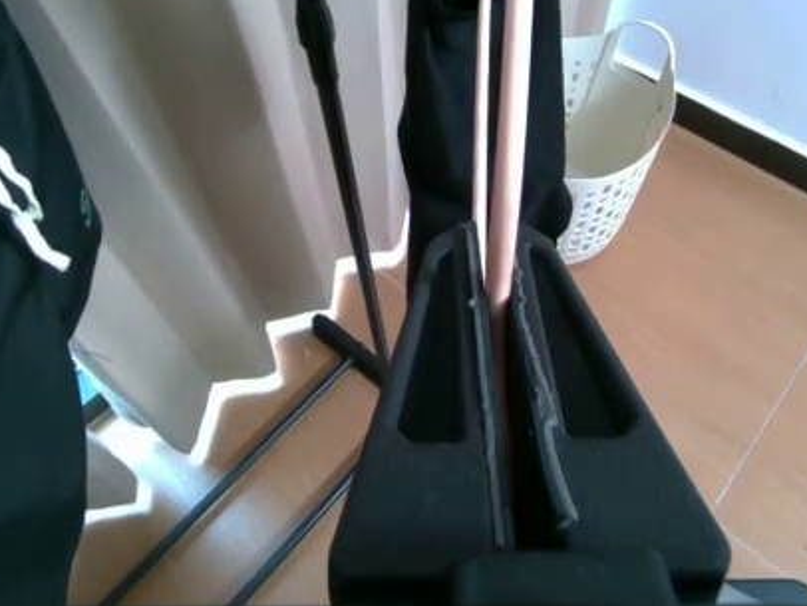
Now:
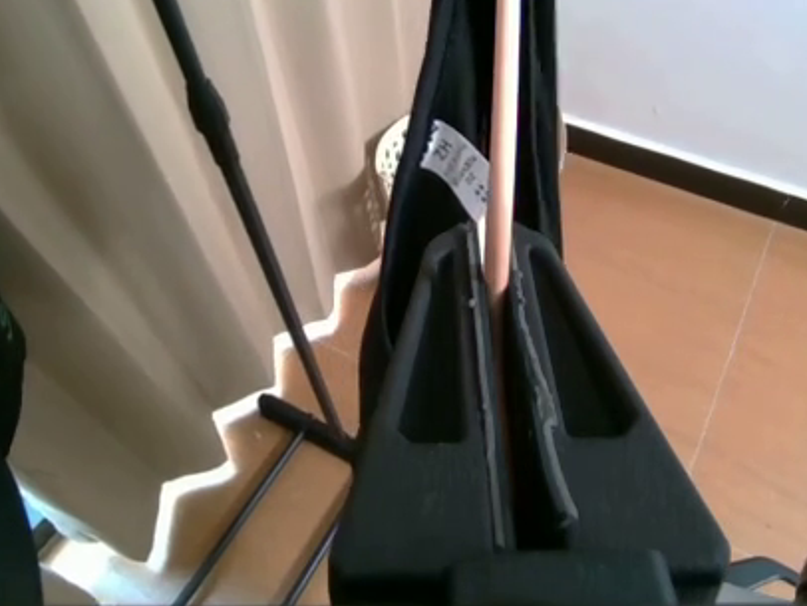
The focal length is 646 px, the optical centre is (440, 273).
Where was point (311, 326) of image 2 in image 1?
[376, 255]
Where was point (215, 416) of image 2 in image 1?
[269, 326]
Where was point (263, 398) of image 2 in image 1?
[317, 318]
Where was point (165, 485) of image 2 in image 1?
[215, 386]
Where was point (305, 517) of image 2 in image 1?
[340, 442]
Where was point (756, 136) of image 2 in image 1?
out of view
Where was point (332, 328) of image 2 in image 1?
[396, 261]
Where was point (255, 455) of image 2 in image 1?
[302, 371]
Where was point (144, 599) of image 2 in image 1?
[180, 485]
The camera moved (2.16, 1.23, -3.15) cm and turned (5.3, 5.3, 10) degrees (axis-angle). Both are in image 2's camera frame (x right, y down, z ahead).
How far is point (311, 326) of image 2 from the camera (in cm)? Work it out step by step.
Match in image 1: (376, 255)
Lens distortion: small
With the camera's turn undone = (376, 255) rotated by (-5.3, -5.3, -10) degrees = (318, 332)
Shift in x = 318 - 311 = 7 px, too small to triangulate
Estimated depth ≈ 136.8 cm
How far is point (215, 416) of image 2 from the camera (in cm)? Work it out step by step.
Match in image 1: (269, 326)
Lens distortion: small
With the camera's turn undone = (269, 326) rotated by (-5.3, -5.3, -10) degrees = (218, 425)
Shift in y = 425 - 416 = 9 px, too small to triangulate
Estimated depth ≈ 123.8 cm
